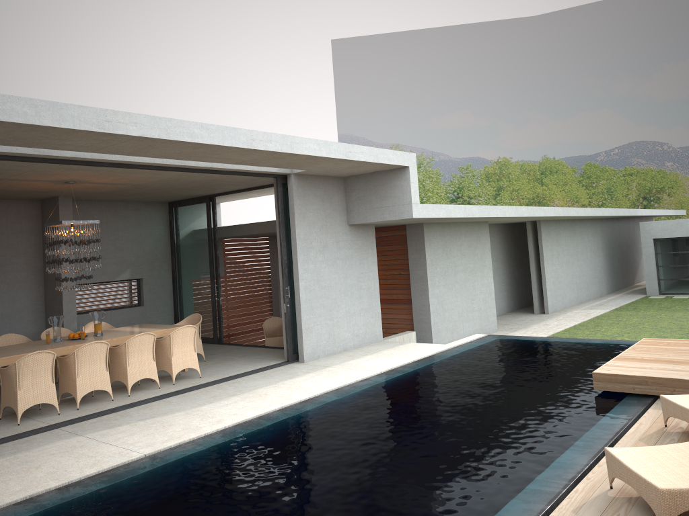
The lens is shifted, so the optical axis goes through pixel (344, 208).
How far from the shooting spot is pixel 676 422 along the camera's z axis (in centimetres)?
575

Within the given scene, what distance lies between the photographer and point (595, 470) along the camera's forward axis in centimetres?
474

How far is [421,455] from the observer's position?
17.6ft

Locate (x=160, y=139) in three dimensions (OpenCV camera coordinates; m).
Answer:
(-2.06, -0.77, 6.67)

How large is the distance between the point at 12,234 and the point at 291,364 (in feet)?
19.4

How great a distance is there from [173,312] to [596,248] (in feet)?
54.6

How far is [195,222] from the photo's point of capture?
13.4 metres

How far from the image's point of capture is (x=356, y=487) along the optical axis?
4.76 meters

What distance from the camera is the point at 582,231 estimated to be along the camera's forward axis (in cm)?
2202

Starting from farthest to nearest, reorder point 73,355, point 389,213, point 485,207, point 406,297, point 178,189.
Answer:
1. point 406,297
2. point 485,207
3. point 178,189
4. point 389,213
5. point 73,355

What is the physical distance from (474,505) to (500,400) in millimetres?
2868

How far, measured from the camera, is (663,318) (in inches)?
643

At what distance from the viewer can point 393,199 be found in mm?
10736

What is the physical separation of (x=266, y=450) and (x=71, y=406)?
3.74 m

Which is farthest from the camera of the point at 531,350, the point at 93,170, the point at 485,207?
the point at 485,207

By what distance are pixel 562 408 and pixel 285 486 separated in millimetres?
3298

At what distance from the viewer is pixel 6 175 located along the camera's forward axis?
8.45m

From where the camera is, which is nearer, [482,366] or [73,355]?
[73,355]

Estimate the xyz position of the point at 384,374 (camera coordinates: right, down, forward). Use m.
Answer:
(0.59, 2.48, 8.84)

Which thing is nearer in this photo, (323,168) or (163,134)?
(163,134)

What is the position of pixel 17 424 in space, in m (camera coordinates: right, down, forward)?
(-4.03, 2.67, 7.33)

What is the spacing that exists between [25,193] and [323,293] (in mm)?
5598
